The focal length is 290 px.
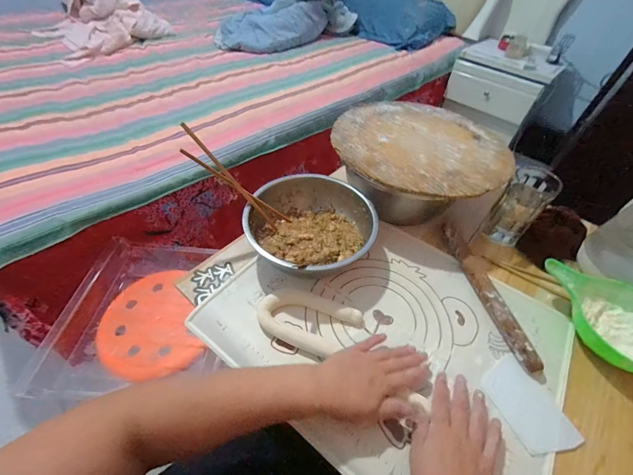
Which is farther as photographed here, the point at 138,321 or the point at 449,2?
the point at 449,2

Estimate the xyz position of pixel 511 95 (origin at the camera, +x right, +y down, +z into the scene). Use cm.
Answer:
(98.2, -71.9, 147.1)

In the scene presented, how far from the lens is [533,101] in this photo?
1.413 meters

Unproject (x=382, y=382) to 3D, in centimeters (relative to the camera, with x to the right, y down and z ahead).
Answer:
(8.2, 18.0, 36.2)

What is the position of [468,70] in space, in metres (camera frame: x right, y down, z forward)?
(0.800, -0.879, 1.532)

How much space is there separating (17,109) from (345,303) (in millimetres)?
1140

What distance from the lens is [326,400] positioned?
32.8cm

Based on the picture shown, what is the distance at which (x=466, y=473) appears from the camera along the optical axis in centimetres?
30.6

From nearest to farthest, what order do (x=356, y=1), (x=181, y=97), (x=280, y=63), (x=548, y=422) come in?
(x=548, y=422) → (x=181, y=97) → (x=280, y=63) → (x=356, y=1)

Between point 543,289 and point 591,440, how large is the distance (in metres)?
0.234

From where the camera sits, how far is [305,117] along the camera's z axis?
100.9cm

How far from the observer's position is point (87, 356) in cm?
63.2

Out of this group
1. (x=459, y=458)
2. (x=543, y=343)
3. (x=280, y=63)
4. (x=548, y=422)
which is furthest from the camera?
(x=280, y=63)

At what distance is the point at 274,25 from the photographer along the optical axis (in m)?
1.377

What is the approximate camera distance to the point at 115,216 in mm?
718

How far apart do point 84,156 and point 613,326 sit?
1.159m

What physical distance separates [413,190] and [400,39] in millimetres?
1510

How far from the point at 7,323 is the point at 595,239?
129.3 cm

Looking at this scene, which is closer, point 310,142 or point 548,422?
point 548,422

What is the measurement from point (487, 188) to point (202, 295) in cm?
52.1

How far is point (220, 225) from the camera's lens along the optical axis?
96.0 centimetres

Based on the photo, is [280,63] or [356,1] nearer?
[280,63]

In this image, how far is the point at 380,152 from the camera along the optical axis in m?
0.565
